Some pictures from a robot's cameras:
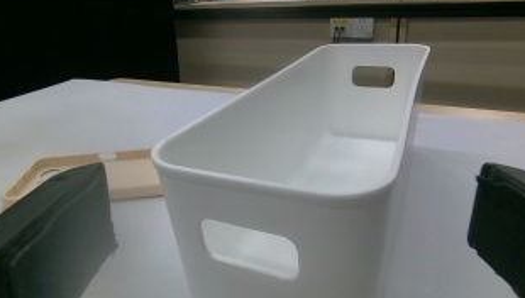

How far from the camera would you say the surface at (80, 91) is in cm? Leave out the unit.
63.6
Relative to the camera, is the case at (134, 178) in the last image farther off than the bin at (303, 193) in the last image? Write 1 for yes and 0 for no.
1
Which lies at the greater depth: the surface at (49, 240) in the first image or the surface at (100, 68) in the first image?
surface at (100, 68) in the first image
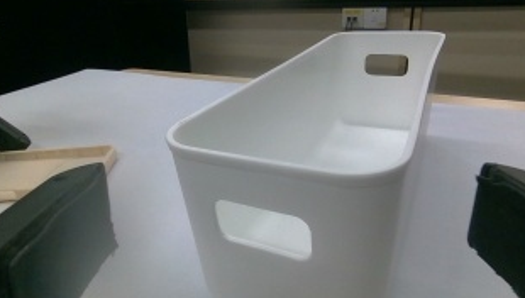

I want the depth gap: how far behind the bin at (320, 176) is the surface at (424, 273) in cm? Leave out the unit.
9.1
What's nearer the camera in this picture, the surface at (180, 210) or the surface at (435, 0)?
surface at (180, 210)
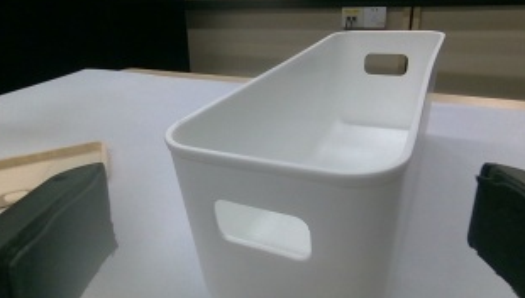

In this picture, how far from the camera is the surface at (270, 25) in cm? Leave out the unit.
164.0
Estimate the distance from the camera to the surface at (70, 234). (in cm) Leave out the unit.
7.0
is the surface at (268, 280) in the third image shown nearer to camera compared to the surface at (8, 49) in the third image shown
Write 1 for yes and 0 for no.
1
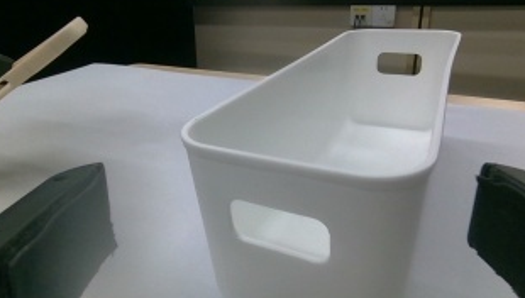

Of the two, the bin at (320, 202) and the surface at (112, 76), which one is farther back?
surface at (112, 76)
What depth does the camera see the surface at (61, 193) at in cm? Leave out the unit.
7.2
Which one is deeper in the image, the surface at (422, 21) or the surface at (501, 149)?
surface at (422, 21)
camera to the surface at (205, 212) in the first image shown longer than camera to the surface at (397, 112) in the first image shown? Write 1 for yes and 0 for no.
0
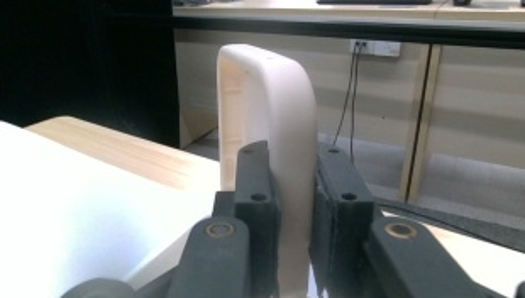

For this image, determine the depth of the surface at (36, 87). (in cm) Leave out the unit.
142.0
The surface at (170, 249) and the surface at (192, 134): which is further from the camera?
surface at (192, 134)
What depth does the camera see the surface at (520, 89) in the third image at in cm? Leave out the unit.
133.3
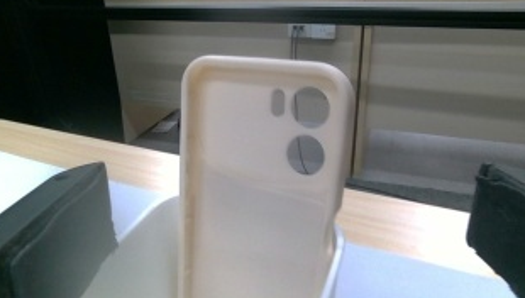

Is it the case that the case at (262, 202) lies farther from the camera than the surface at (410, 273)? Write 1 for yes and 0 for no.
0
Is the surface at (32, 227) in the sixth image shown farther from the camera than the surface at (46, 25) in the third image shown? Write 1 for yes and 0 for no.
0
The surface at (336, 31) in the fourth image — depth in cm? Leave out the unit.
152.5
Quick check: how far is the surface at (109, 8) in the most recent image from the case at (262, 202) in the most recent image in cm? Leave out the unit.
124.2
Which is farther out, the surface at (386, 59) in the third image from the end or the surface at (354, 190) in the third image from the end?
surface at (386, 59) in the third image from the end
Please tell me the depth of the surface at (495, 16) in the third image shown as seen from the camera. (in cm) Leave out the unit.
127.2
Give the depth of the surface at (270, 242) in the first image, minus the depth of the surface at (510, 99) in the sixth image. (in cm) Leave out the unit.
-93.8
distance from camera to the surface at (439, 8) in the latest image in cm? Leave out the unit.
85.1
